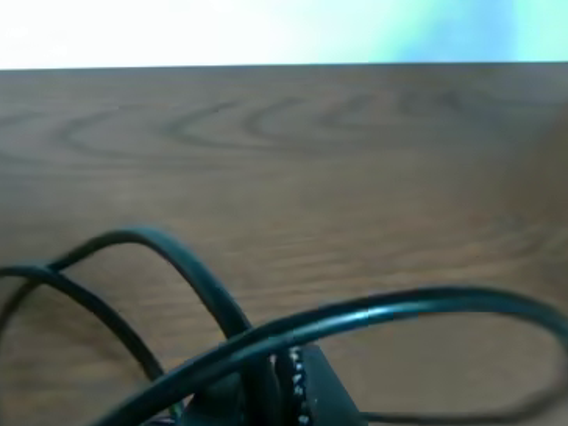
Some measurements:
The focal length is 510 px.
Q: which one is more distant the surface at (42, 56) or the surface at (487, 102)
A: the surface at (487, 102)
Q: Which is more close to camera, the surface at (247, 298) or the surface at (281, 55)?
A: the surface at (247, 298)
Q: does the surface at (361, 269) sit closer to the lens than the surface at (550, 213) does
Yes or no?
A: yes
